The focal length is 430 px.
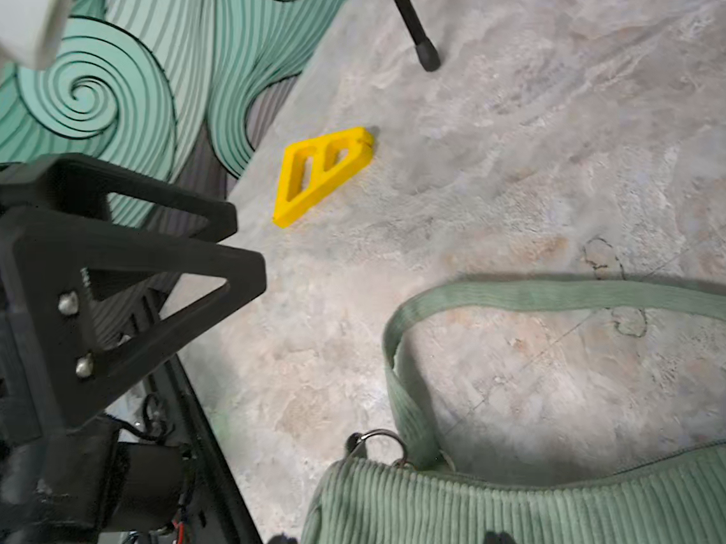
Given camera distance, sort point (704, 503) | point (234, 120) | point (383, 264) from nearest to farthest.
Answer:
point (704, 503) → point (383, 264) → point (234, 120)

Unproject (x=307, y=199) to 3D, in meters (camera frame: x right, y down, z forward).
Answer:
(-0.055, -0.070, 0.437)

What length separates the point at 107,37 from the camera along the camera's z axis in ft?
1.583

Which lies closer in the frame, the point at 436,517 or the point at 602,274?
the point at 436,517

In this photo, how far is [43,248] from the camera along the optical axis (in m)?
0.131

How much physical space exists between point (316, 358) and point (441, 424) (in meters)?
0.130

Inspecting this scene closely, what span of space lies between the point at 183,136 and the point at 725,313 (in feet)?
1.889

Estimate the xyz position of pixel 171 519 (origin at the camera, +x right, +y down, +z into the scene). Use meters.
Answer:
(-0.155, 0.186, 0.371)

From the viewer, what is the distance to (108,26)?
0.479 m

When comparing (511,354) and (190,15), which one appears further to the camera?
(190,15)

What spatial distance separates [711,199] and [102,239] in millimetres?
275

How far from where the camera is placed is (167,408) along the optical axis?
1.539ft

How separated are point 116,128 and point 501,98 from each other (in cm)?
45.7

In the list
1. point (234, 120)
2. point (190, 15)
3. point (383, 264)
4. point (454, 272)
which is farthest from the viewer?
point (234, 120)

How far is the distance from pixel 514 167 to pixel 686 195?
0.342 feet

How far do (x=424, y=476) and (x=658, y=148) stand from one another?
212 millimetres

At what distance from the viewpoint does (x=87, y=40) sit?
0.476 meters

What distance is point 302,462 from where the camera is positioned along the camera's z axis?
345 mm

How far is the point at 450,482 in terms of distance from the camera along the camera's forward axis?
203mm

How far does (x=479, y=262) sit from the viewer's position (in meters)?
0.291

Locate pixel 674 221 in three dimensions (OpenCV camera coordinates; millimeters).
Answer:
(167, -26, 220)

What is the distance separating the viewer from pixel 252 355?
428mm

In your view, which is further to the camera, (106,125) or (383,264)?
(106,125)
